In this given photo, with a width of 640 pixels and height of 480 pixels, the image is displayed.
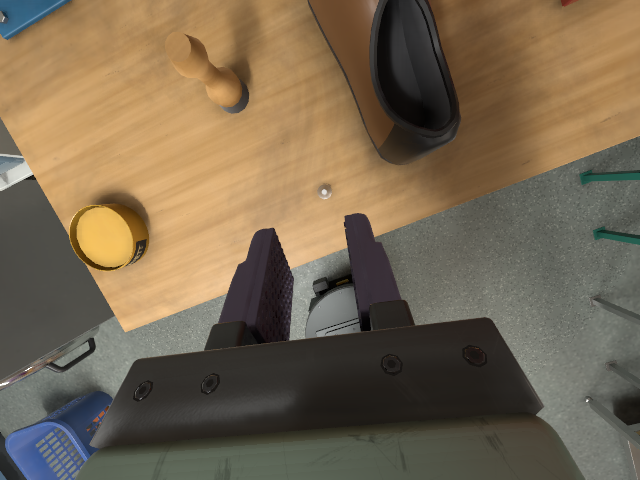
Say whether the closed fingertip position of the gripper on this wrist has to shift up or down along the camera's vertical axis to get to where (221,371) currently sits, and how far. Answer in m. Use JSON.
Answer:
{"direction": "down", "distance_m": 0.027}

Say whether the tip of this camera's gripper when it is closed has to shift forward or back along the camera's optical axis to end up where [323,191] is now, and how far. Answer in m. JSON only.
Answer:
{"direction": "forward", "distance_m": 0.160}

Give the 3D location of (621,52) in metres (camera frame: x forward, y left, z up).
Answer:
(0.254, -0.297, 0.185)

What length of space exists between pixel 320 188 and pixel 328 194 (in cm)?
1.1

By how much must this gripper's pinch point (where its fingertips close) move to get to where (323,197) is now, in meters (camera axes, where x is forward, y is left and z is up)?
(0.166, -0.006, 0.054)

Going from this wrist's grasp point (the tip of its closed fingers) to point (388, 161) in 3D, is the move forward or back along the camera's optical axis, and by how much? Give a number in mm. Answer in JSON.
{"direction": "forward", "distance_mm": 140}

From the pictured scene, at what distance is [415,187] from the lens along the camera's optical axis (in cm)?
29.2

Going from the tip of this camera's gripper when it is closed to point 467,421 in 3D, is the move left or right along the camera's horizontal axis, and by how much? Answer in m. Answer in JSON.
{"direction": "right", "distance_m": 0.029}

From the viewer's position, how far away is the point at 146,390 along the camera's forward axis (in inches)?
2.50

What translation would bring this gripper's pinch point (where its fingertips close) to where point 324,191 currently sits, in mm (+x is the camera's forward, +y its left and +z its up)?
(160, -7, 60)

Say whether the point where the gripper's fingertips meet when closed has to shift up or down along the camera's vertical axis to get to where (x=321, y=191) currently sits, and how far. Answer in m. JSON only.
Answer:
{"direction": "up", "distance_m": 0.060}

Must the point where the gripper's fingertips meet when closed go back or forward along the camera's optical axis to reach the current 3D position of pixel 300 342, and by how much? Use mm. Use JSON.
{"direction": "back", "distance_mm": 65}

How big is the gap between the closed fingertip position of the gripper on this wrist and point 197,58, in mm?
182

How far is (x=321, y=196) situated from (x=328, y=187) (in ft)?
0.04

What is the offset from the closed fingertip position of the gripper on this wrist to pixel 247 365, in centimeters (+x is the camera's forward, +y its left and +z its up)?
(-6.8, 1.6, -2.6)

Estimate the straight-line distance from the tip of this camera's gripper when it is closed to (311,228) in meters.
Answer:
0.18

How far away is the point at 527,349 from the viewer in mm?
1264

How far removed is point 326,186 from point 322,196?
1.2 centimetres

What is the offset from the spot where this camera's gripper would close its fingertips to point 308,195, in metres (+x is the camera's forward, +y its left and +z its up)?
(0.171, 0.012, 0.058)

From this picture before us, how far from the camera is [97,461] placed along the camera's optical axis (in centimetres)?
5.3
